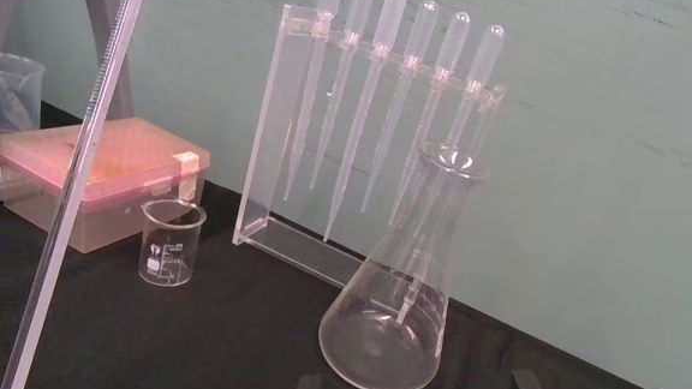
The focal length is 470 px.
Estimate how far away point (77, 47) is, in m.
0.80
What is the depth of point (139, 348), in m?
0.27
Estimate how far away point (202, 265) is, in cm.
35.4
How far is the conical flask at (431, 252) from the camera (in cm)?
29.1
